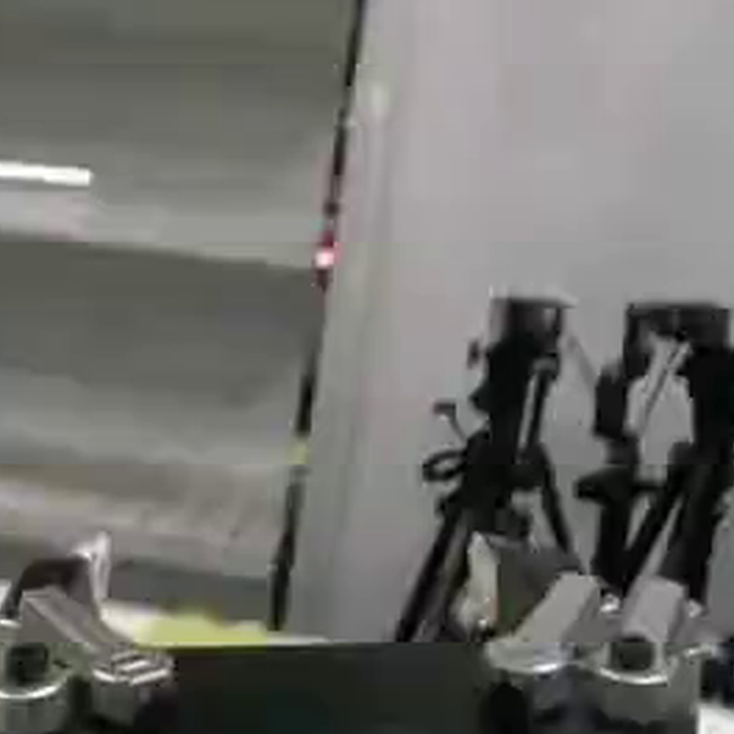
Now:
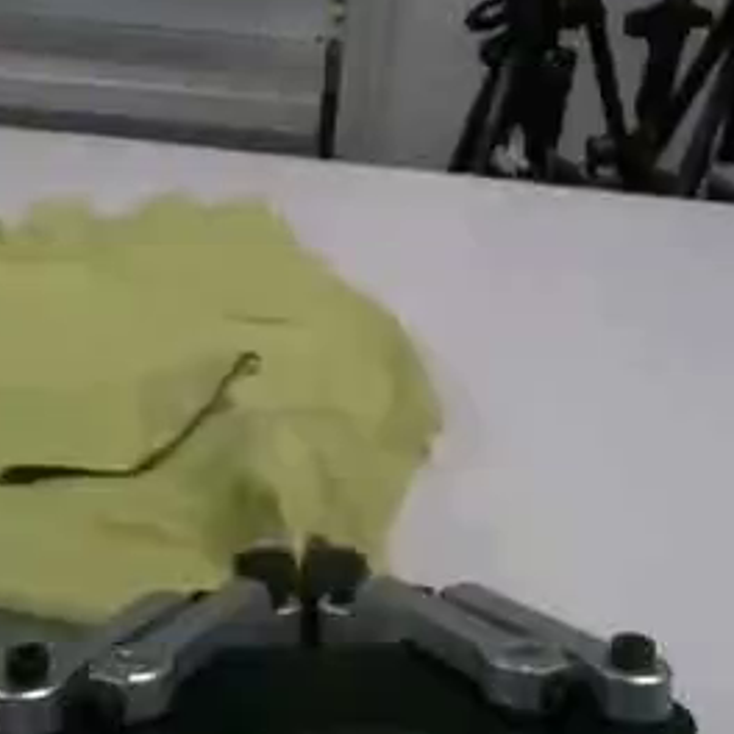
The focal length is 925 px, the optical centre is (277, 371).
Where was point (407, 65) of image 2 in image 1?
[363, 506]
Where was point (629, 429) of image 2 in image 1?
out of view
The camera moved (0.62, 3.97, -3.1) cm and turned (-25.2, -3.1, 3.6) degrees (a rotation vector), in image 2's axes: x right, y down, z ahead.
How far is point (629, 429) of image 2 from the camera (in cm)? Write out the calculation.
In image 1: out of view, so can't triangulate
Estimated depth ≈ 35.7 cm
